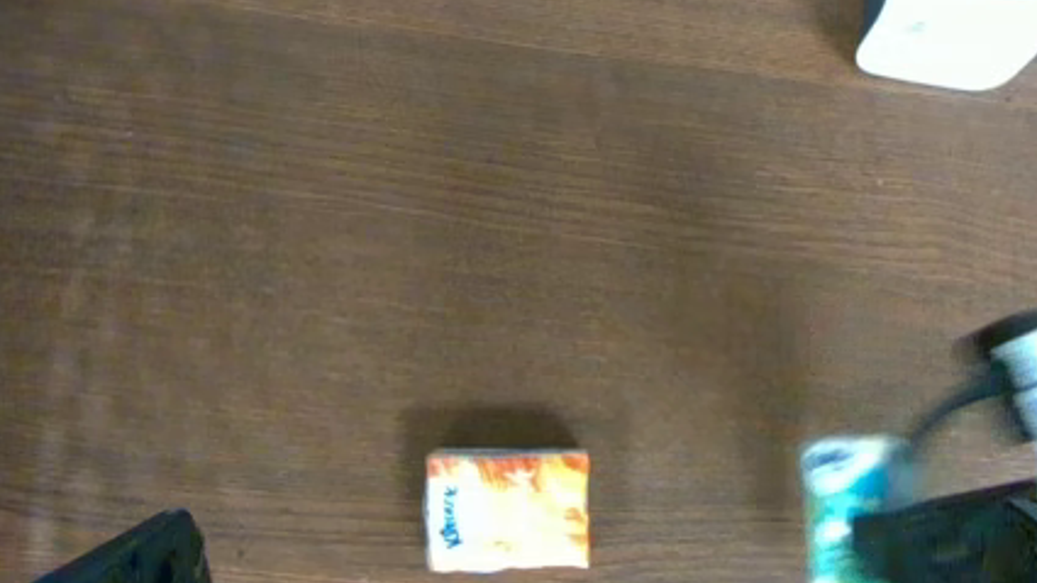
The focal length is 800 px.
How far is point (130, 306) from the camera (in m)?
0.390
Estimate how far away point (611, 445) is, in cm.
39.9
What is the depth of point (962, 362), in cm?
42.5
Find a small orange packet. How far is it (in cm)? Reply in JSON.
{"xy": [506, 511], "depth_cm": 35.9}
